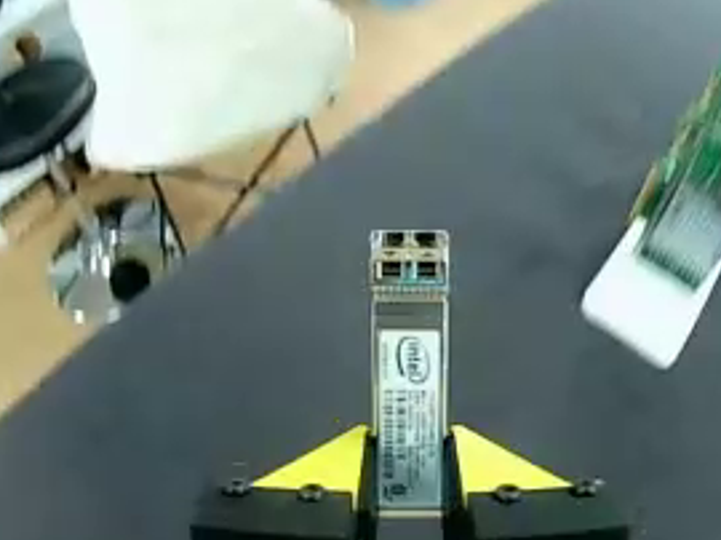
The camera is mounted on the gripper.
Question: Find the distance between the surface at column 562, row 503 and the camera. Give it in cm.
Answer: Estimated at 8.2 cm.

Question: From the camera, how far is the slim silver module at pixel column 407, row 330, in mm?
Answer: The camera is 118 mm from the slim silver module at pixel column 407, row 330.

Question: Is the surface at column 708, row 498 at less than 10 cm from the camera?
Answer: No.

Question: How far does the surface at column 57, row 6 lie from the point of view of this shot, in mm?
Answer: Approximately 1234 mm.

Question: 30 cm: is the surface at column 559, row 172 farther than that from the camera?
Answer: Yes.

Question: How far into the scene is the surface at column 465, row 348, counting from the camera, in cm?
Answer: 35.7 cm or so.

